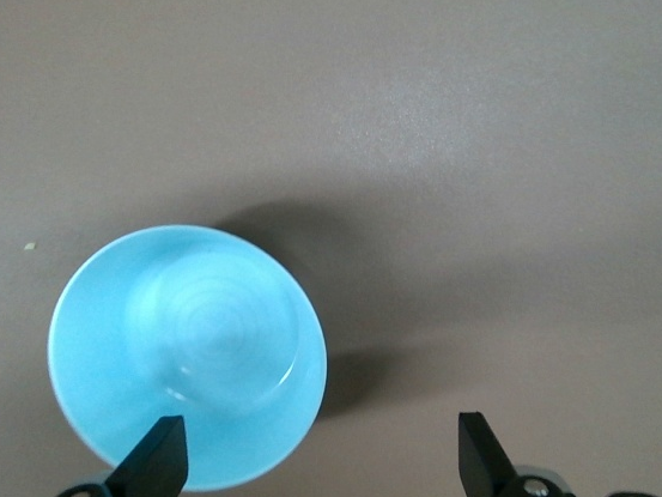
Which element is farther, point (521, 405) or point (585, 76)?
point (521, 405)

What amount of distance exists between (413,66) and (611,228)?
12.6cm

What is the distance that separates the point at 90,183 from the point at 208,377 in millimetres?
115

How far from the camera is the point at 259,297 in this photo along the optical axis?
0.780 feet

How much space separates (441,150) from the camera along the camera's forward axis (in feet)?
0.731

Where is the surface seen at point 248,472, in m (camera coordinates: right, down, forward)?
(-0.039, 0.105, 0.217)

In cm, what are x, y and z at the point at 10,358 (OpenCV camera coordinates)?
(-16.9, 5.8, 25.0)

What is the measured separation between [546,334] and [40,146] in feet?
0.889

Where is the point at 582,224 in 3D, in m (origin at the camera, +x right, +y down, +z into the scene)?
(0.125, -0.012, 0.224)

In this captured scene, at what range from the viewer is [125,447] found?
22.6 centimetres

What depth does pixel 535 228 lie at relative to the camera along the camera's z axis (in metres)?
0.226

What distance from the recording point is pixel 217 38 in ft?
0.725

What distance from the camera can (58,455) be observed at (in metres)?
0.257

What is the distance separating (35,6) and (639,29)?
0.283 m

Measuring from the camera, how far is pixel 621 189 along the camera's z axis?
0.724 ft

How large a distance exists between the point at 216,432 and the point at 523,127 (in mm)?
219

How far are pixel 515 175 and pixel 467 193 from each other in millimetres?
25

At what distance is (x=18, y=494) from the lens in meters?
0.262

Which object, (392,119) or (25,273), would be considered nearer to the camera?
(392,119)

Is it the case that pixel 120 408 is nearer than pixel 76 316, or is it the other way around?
pixel 76 316

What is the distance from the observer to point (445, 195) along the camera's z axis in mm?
226
